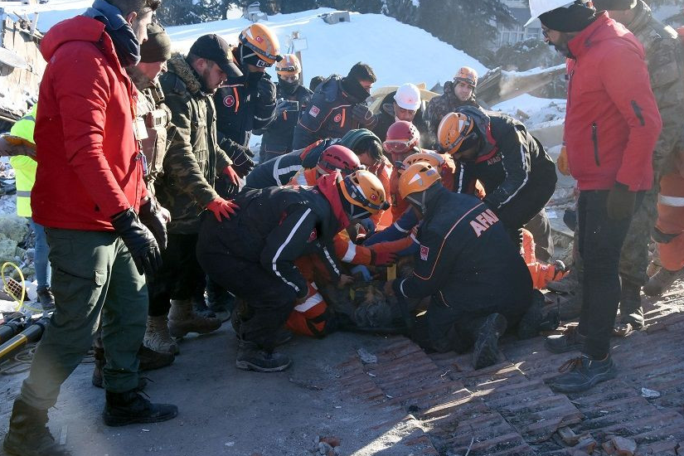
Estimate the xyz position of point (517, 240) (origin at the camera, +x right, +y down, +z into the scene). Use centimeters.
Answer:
(147, 11, 600)

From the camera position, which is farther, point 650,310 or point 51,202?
point 650,310

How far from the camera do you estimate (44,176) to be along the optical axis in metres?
3.30

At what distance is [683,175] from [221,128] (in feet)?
12.3

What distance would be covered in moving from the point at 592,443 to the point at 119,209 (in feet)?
8.43

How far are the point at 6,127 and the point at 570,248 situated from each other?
40.5 ft

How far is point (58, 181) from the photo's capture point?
3266mm

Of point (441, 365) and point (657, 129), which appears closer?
point (657, 129)

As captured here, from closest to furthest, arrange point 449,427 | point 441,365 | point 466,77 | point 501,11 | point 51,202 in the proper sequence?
point 51,202 → point 449,427 → point 441,365 → point 466,77 → point 501,11

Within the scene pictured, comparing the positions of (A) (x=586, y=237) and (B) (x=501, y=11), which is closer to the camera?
(A) (x=586, y=237)

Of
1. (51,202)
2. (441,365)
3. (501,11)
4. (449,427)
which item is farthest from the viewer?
(501,11)

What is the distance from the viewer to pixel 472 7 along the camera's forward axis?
2857 centimetres

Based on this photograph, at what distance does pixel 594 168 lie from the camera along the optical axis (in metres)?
4.23

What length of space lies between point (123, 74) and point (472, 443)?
2518 mm

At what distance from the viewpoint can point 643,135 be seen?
398 centimetres

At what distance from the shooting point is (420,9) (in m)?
28.6

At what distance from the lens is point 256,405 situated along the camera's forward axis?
13.3 feet

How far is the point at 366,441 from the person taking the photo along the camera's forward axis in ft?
12.2

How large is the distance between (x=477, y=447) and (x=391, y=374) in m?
1.05

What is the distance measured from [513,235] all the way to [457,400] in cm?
214

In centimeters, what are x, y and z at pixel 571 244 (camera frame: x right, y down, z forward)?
(224, 17, 701)

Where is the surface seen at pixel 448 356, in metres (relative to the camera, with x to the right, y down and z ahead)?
(0.73, 0.88, 4.90)

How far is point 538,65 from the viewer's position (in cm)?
2513
